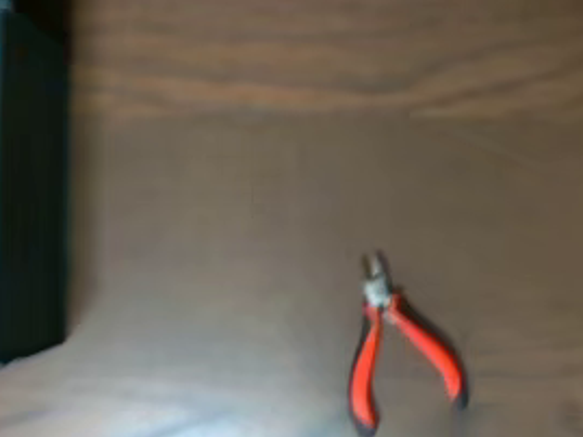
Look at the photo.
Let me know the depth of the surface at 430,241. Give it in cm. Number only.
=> 43.2
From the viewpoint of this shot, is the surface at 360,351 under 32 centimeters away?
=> No
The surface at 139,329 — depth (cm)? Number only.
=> 44.8
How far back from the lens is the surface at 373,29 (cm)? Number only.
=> 44.2
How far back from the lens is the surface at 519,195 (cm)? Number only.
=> 42.7
